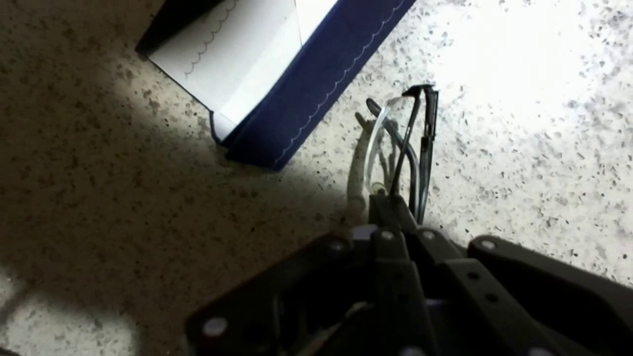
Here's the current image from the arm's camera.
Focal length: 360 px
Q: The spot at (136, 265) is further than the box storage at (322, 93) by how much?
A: 0.059 m
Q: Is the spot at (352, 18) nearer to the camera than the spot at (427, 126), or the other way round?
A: The spot at (352, 18)
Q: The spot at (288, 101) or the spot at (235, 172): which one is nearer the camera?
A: The spot at (288, 101)
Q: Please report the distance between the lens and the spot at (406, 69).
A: 0.218 m
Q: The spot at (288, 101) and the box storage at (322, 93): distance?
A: 0.027 m
